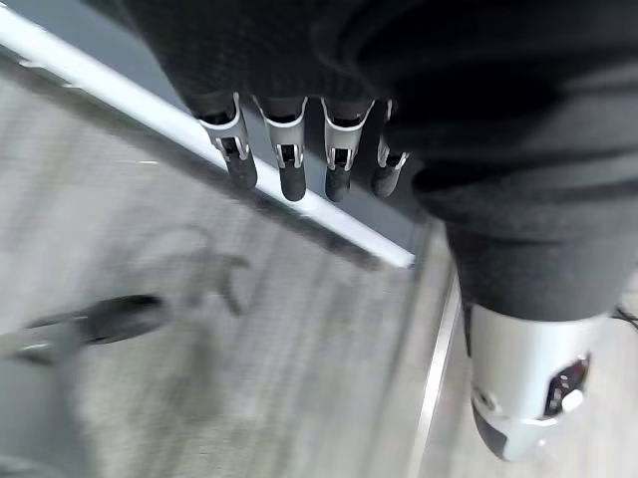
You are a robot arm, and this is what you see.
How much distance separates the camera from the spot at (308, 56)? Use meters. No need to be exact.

Estimated at 0.07 meters.

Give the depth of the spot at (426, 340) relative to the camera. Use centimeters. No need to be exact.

I'd say 85 centimeters.

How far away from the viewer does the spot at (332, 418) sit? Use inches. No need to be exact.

Approximately 27 inches.

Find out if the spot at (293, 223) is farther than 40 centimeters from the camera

Yes.

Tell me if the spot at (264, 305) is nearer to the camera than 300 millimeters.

No.

